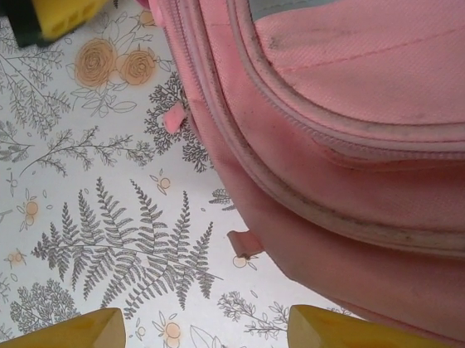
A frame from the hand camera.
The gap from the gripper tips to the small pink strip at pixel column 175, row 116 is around 15.0 cm.
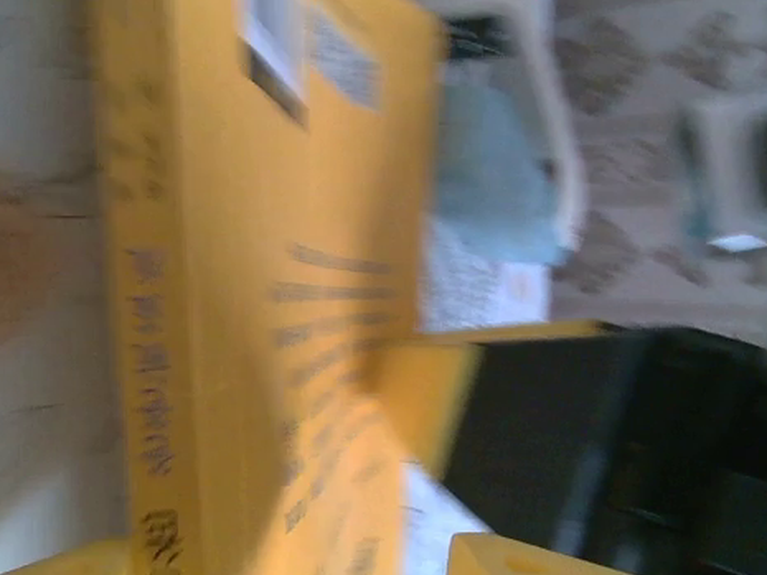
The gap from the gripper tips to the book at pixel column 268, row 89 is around 7.8 cm.
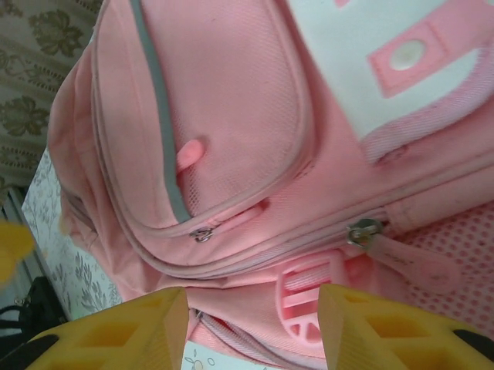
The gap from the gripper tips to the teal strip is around 9.5 cm.
